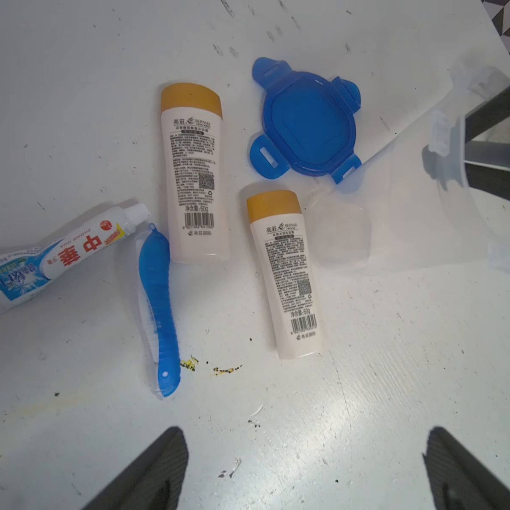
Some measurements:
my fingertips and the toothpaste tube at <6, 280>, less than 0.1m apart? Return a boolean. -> false
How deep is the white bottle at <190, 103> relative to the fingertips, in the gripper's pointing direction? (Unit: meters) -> around 0.167m
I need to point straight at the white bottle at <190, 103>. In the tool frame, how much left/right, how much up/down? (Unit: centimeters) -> left by 7.2cm, then up by 9.8cm
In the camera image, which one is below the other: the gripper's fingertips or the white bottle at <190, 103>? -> the gripper's fingertips
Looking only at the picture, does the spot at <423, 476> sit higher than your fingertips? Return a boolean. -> false
